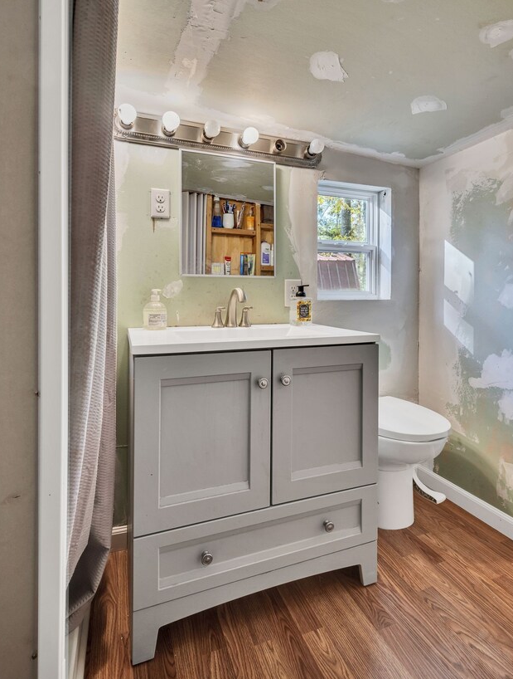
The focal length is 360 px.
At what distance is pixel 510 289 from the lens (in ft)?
5.37

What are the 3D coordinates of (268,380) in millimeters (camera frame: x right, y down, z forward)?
(36, 129, 1124)

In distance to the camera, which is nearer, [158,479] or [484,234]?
[158,479]

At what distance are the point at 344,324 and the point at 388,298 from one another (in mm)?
339

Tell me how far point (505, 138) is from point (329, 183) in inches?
31.4

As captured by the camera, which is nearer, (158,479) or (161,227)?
(158,479)

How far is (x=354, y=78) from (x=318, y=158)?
46 cm

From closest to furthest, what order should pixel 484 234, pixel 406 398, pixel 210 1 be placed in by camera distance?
1. pixel 210 1
2. pixel 484 234
3. pixel 406 398

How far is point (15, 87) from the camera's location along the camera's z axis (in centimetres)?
45

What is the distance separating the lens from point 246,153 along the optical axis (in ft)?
5.34

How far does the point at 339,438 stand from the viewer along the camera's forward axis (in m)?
1.25

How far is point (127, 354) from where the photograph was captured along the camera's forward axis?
147cm

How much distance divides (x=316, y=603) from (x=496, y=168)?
2.00 m

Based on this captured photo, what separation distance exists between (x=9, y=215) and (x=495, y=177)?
6.53 feet

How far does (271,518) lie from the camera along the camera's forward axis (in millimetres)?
1148

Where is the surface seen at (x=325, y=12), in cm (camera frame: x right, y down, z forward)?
(20, -94, 102)

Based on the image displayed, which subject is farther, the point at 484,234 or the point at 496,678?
the point at 484,234

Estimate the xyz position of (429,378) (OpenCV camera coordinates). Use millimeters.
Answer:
(1006, 229, 2079)

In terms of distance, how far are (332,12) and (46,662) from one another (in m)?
1.56

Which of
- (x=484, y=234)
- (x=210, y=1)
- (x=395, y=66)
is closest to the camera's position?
(x=210, y=1)

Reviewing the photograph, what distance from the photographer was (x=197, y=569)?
3.55 ft

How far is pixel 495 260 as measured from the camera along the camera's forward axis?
170cm

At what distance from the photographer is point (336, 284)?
1971 mm
